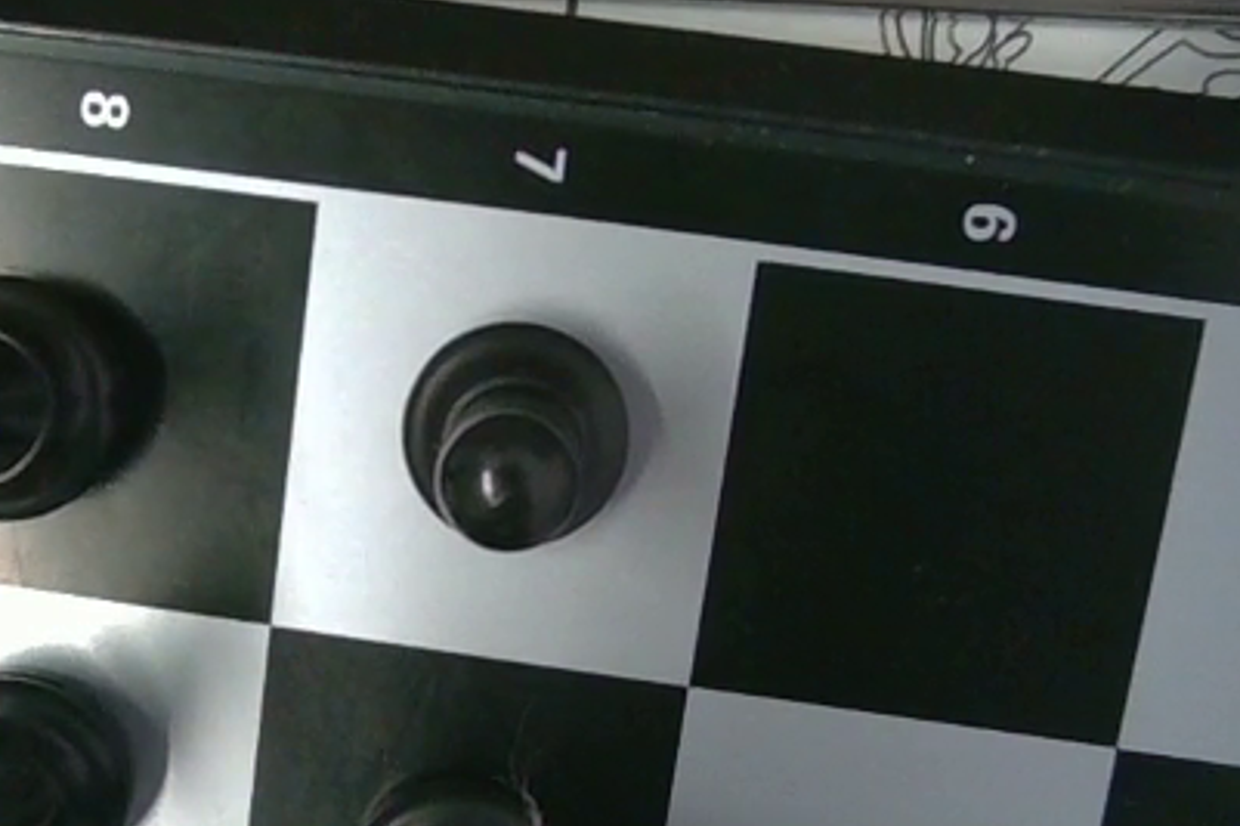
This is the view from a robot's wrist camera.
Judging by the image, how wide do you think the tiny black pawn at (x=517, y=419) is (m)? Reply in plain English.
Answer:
0.015 m, roughly.
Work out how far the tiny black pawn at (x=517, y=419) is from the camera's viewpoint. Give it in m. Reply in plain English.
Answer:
I'd say 0.076 m.
